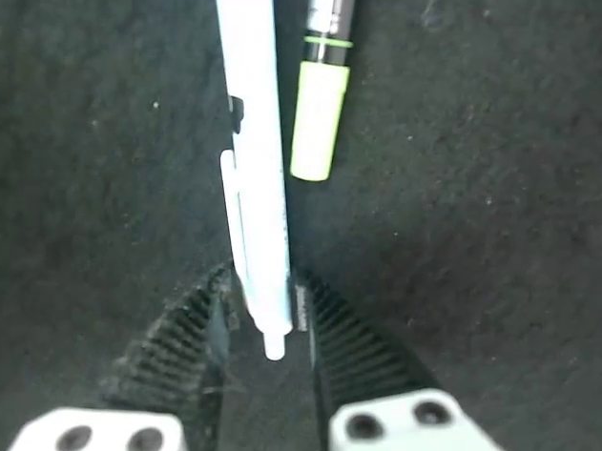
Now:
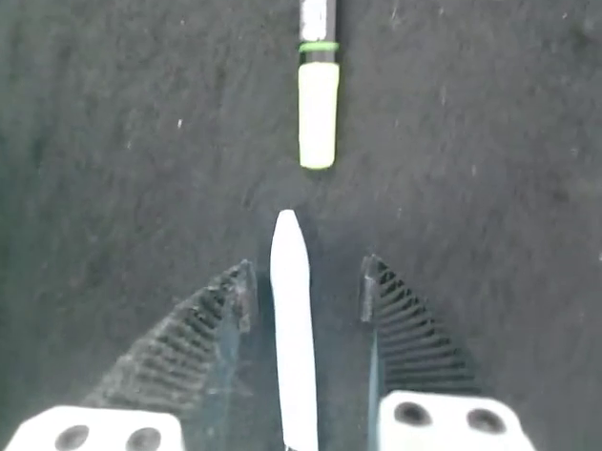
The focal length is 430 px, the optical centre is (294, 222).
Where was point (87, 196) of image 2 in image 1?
[46, 177]
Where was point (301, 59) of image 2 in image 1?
[306, 50]
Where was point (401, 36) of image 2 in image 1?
[432, 35]
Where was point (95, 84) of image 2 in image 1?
[58, 49]
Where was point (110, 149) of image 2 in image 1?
[73, 127]
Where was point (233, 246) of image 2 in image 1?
[208, 248]
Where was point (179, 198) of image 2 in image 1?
[151, 191]
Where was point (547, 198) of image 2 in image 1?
[561, 239]
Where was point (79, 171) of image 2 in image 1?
[38, 147]
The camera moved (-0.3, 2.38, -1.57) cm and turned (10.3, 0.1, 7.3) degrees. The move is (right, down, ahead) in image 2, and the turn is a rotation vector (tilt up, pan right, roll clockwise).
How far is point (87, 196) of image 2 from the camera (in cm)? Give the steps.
In image 1: (46, 177)
Lens distortion: small
Without the rotation = (46, 177) rotated by (-10.3, -0.1, -7.3) degrees = (45, 286)
Disparity in y = 286 - 196 = 90 px
Pixels from centre = 286 - 222 = 64 px
Depth = (focal length × move down - pixels from centre × move ahead) / disparity = (430 × 2.38 - 64 × (-1.57)) / 90 = (1023.4 - (-100.48)) / 90 = 1123.88 / 90 = 12.5 cm
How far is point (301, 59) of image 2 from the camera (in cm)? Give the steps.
In image 1: (306, 50)
Lens distortion: small
Without the rotation = (306, 50) rotated by (-10.3, -0.1, -7.3) degrees = (289, 134)
Disparity in y = 134 - 59 = 75 px
Pixels from centre = 134 - 222 = -88 px
Depth = (focal length × move down - pixels from centre × move ahead) / disparity = (430 × 2.38 - (-88) × (-1.57)) / 75 = (1023.4 - 138.16) / 75 = 885.24 / 75 = 11.8 cm
